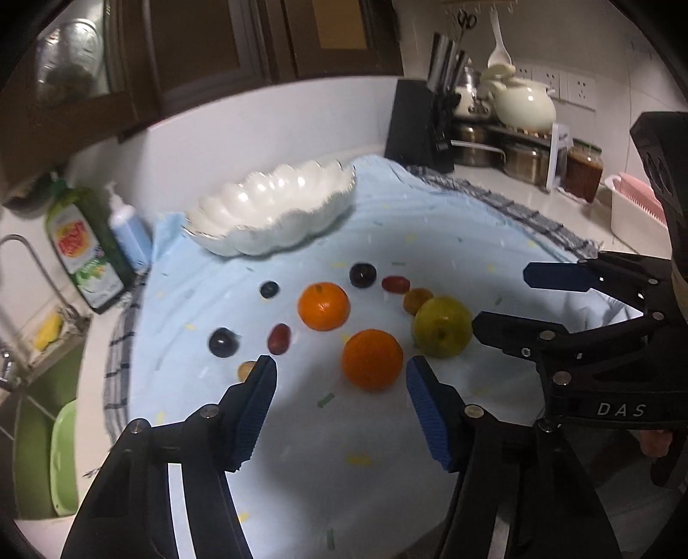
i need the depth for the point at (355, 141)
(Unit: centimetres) Approximately 58.1 centimetres.
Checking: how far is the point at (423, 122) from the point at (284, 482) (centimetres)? Approximately 61.0 centimetres.
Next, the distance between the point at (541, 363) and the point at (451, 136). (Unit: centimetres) Approximately 66.3 centimetres.
